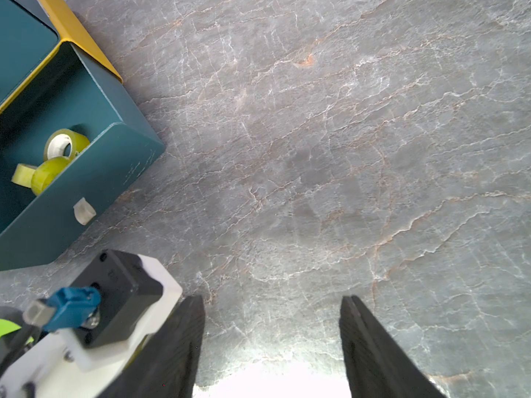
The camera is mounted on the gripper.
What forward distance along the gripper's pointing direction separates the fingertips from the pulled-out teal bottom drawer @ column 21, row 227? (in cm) Looks like 11.1 centimeters.
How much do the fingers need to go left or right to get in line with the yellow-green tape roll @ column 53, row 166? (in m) Best guess: 0.219 meters to the left.
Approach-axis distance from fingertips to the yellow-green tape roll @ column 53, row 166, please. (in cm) 16.0 centimeters more.
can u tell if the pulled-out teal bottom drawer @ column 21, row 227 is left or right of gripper Pretty sure it's left.
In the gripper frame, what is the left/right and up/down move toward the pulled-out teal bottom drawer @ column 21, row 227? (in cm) Move the gripper 22.2 centimeters to the left and 5.2 centimeters down.
